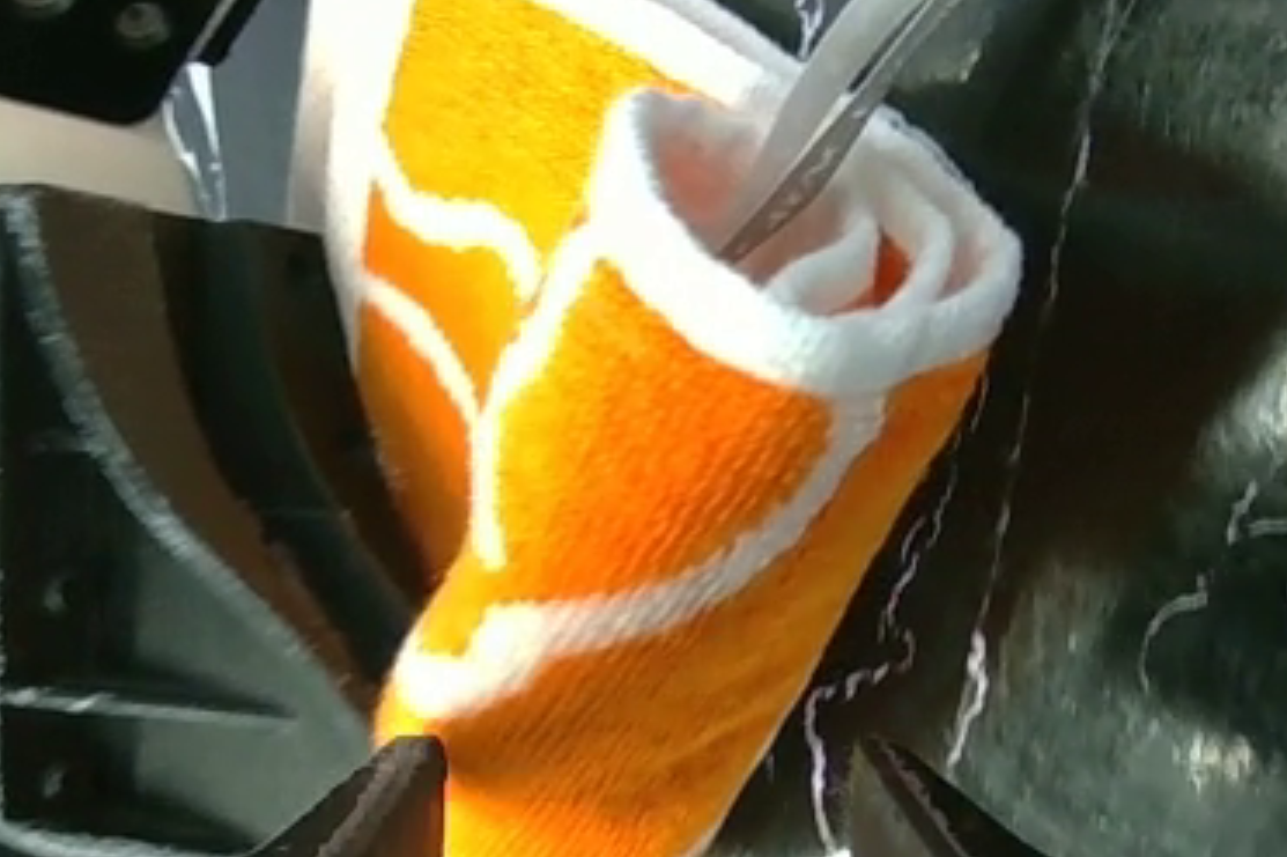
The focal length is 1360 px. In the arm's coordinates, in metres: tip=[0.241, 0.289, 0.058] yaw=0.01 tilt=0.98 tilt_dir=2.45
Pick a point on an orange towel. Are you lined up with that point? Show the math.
Orange towel: at (646, 546)
Spot straight below the gripper: (702, 748)
Error right in the image ≈ 0.008 m, after correcting for the viewing angle (in raw pixels, the point is left of the landing spot)
Error up in the image ≈ 0.029 m
Image right, in the arm's axes = (cos(yaw), sin(yaw)) = (cos(0.01), sin(0.01)) = (1.000, 0.010)
Image up, in the arm's axes = (-sin(yaw), cos(yaw)) = (-0.010, 1.000)
Move = error right × image right + error up × image up = 0.008 × (1.000, 0.010) + 0.029 × (-0.010, 1.000) = (0.008, 0.029) m
New position = tip + move = (0.241, 0.289) + (0.008, 0.029) = (0.249, 0.318) m
Length of the move = √(0.008² + 0.029²) = 0.030 m
Lined up (within 0.02 m)? 0.030 ≥ 0.02, so no
